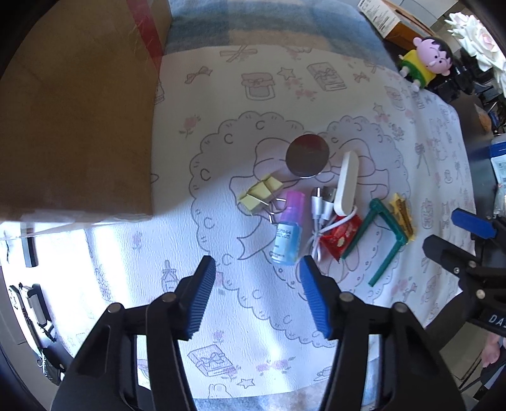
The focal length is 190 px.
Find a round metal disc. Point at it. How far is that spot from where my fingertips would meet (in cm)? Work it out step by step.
Where the fingertips would meet: at (257, 259), depth: about 13.1 cm
Round metal disc: at (307, 156), depth: about 15.1 cm
Forward = object depth - fingertip depth = 15.1 - 13.1 = 2.0 cm
Right of the fingertips: about 4.1 cm
Down from the fingertips: about -7.8 cm
Distance = sqrt(forward^2 + right^2 + down^2) = sqrt(2.0^2 + 4.1^2 + (-7.8)^2) = 9.0 cm
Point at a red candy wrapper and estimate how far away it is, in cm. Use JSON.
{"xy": [340, 236], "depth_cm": 14.6}
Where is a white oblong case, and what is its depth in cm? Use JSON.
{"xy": [347, 182], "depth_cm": 14.7}
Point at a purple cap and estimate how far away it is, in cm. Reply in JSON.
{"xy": [294, 205], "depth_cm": 14.4}
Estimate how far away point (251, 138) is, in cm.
15.7
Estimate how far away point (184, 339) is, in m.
0.064
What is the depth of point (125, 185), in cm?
10.1
